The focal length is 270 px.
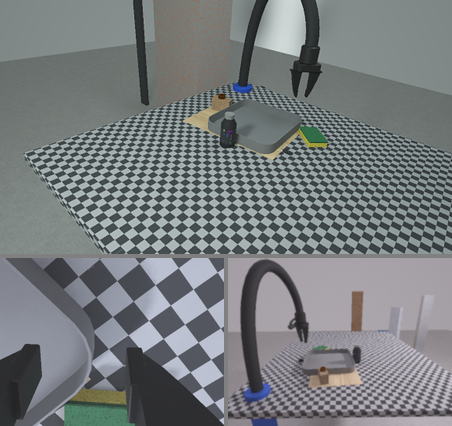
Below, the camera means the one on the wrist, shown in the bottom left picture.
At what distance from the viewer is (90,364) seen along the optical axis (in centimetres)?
19.3

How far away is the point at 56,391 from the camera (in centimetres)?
23.5

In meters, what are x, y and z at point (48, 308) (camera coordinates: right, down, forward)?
(-0.049, -0.026, 0.208)

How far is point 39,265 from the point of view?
0.197 m

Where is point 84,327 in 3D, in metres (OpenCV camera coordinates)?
(-0.019, -0.010, 0.192)

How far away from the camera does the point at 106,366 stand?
0.775 feet

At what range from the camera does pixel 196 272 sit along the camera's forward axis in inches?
7.84

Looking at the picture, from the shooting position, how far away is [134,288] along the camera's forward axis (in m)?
0.205

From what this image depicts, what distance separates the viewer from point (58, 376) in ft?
0.776

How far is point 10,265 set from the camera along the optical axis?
6.36 inches

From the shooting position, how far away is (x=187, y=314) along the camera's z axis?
0.702ft

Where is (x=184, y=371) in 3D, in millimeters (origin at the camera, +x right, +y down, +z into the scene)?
(63, 26, 238)
